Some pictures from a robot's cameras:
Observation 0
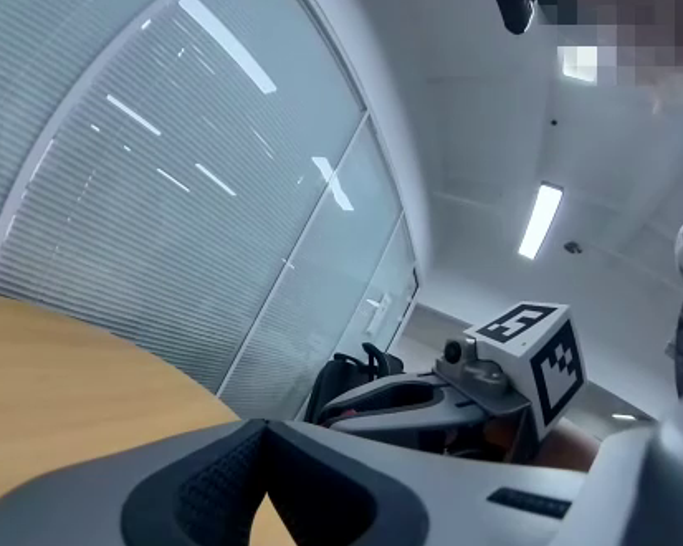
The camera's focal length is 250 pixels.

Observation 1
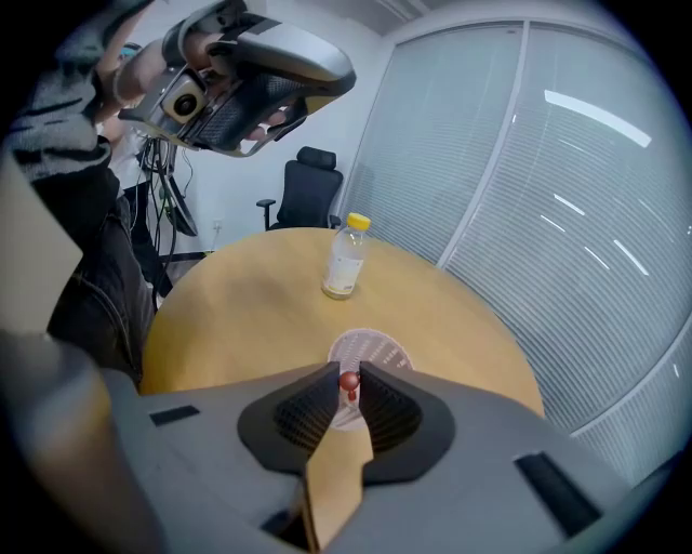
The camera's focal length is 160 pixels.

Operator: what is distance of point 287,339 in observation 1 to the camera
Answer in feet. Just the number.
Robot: 0.8
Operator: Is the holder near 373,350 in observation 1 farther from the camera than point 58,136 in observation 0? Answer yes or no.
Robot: No
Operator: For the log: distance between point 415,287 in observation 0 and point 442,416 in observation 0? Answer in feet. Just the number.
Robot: 13.8
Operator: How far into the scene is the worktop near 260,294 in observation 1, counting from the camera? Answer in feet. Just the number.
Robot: 1.0
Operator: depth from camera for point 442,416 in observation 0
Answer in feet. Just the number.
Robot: 0.5
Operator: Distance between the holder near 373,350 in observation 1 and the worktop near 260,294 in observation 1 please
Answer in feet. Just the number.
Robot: 0.8
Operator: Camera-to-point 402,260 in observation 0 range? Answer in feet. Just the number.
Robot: 9.7
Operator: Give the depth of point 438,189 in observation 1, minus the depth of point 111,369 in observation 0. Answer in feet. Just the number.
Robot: 1.1
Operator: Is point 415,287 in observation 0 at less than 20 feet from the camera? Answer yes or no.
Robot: Yes
